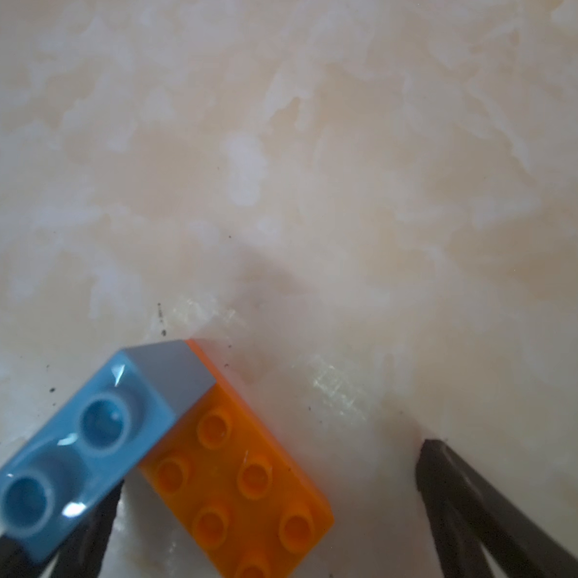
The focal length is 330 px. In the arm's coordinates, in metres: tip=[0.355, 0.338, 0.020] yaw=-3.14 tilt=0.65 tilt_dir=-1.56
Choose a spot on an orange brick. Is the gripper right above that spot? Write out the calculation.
Orange brick: pixel (247, 503)
Going straight down, the gripper lands at: (269, 462)
Gap right in the picture ≈ -0.005 m
Gap up in the picture ≈ -0.007 m
Picture right, in the arm's axes = (cos(yaw), sin(yaw)) = (cos(-3.14), sin(-3.14)) = (-1.000, -0.002)
Picture up, in the arm's axes = (-sin(yaw), cos(yaw)) = (0.002, -1.000)
Move = gap right × picture right + gap up × picture up = -0.005 × (-1.000, -0.002) + (-0.007) × (0.002, -1.000) = (0.005, 0.007) m
Goal = tip + move = (0.355, 0.338) + (0.005, 0.007) = (0.360, 0.345) m
Length of the move = √(0.005² + 0.007²) = 0.009 m
Lined up (within 0.02 m)? 0.009 < 0.02, so yes
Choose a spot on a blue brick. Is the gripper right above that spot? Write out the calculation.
Blue brick: pixel (40, 479)
Going straight down, the gripper lands at: (269, 462)
Gap right in the picture ≈ -0.035 m
Gap up in the picture ≈ 0.013 m (as if seen from straight overhead; perspective puts the point's pixel below the landing spot)
Picture right, in the arm's axes = (cos(yaw), sin(yaw)) = (cos(-3.14), sin(-3.14)) = (-1.000, -0.002)
Picture up, in the arm's axes = (-sin(yaw), cos(yaw)) = (0.002, -1.000)
Move = gap right × picture right + gap up × picture up = -0.035 × (-1.000, -0.002) + 0.013 × (0.002, -1.000) = (0.035, -0.013) m
Goal = tip + move = (0.355, 0.338) + (0.035, -0.013) = (0.390, 0.325) m
Length of the move = √(0.035² + (-0.013)²) = 0.037 m
Lined up (within 0.02 m)? 0.037 ≥ 0.02, so no
